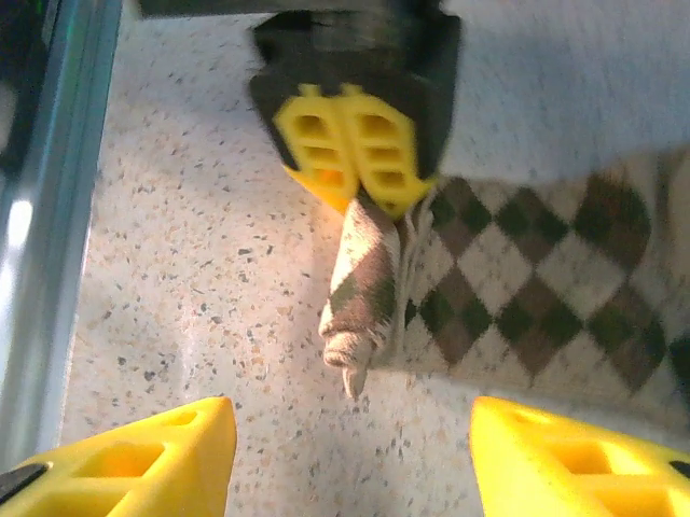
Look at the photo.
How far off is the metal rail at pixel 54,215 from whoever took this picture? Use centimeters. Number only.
18.4
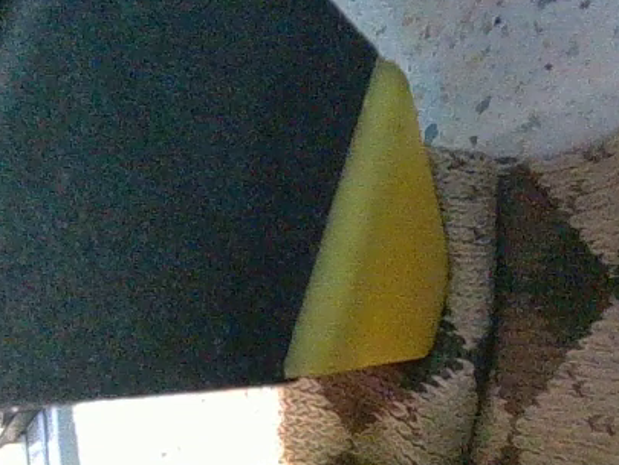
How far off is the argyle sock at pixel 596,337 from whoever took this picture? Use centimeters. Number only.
8.0
